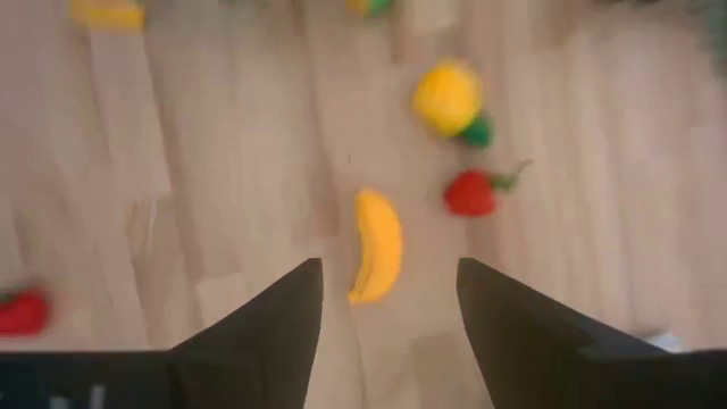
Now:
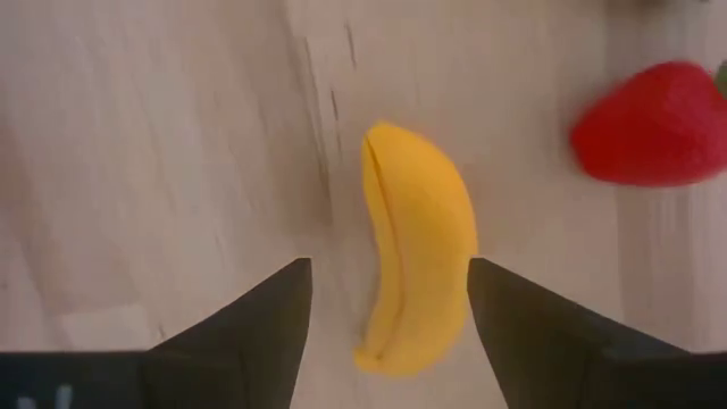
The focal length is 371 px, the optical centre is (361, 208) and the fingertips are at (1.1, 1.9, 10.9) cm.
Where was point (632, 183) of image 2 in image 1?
[468, 214]
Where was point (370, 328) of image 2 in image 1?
[357, 279]
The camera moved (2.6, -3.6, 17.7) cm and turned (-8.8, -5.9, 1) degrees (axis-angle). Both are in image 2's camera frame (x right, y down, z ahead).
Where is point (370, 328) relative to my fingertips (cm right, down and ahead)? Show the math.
Match in image 1: (357, 279)
Lens distortion: small
Corrected for the turn = (357, 279) rotated by (8.8, 5.9, -1) degrees = (396, 221)
Disparity in y = 221 − 328 = -107 px
Pixels from centre = 221 − 208 = 13 px
Depth = (focal length × move down − pixels from centre × move ahead) ÷ disparity = (371 × (-3.6) − 13 × 17.7) ÷ (-107) = (-1335.6 − 230.1) ÷ (-107) = -1565.7 ÷ (-107) = 14.6 cm
Right of the camera = (x − centre x) × depth ÷ focal length = (370 − 361) × 14.6 ÷ 371 = 0.4 cm
Down from the camera = (y − centre y) × depth ÷ focal length = (328 − 208) × 14.6 ÷ 371 = 4.7 cm
Offset = (right, down, depth) − fingertips = (0.4, 4.7, 14.6) − (1.1, 1.9, 10.9) = (-0.7, 2.8, 3.7) cm
Is that point where the fingertips would close? no
